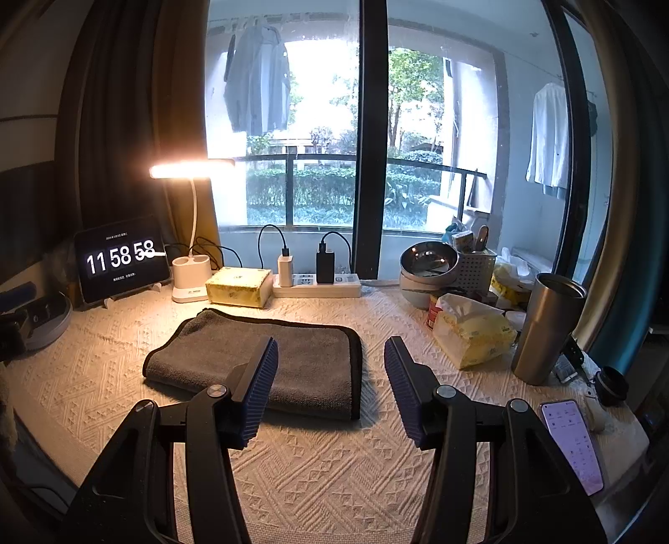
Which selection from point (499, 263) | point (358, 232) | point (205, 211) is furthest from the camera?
point (358, 232)

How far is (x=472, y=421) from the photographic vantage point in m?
0.061

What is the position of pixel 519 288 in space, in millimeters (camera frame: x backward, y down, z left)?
(-445, 30, -404)

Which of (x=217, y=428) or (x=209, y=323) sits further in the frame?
(x=209, y=323)

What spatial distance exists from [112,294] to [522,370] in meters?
0.816

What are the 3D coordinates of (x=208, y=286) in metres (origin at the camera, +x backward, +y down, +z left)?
(-0.482, 0.026, 0.250)

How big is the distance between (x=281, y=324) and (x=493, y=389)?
35.8 centimetres

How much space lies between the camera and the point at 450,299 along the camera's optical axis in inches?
14.95

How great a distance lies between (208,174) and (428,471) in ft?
1.759

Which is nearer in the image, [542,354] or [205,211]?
[542,354]

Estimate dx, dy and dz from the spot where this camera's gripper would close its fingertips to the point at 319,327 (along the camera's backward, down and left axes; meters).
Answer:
(-0.308, 0.054, 0.021)

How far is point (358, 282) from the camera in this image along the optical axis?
567mm

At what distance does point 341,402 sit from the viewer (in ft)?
0.865

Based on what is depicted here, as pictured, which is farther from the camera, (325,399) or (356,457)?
(325,399)

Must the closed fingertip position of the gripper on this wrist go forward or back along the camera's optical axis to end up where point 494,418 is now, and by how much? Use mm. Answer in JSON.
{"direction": "back", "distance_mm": 65}

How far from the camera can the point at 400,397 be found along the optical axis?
9.1 centimetres

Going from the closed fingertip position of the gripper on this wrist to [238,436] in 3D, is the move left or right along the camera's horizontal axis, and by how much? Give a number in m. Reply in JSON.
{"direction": "left", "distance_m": 0.030}

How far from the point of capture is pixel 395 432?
24.4 centimetres

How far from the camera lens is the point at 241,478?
0.597 feet

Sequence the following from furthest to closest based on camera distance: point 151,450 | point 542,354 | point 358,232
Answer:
point 358,232 > point 542,354 > point 151,450

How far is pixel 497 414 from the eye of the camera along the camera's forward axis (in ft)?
0.216

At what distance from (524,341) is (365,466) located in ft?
0.898

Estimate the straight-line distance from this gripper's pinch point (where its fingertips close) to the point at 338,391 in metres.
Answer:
0.178

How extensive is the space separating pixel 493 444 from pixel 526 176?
6.790 ft

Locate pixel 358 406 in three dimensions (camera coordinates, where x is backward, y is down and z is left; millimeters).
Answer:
(-267, 151, -31)

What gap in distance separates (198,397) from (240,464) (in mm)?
202

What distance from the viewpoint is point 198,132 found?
46.6 centimetres
